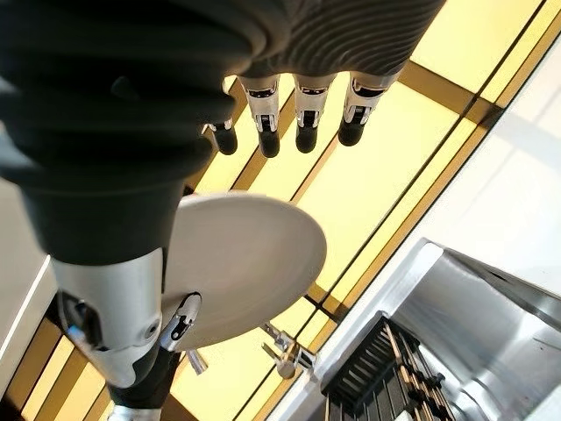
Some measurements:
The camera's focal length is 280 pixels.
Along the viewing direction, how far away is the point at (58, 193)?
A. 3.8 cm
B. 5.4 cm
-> B
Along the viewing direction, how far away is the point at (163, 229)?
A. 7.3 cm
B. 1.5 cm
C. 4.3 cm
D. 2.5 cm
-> A
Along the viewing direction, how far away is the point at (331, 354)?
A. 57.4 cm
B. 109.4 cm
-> A
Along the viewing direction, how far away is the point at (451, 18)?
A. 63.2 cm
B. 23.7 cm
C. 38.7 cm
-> A
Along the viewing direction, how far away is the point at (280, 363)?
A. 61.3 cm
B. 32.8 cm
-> A
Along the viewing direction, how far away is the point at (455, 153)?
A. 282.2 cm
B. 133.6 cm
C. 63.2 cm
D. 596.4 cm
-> C
